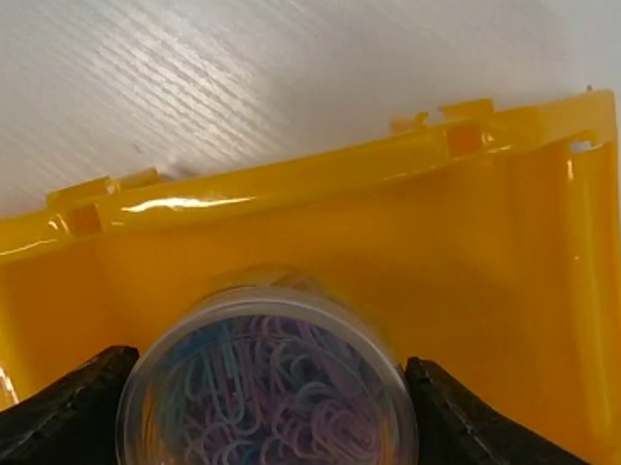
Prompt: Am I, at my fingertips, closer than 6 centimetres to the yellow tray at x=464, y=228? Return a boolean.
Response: false

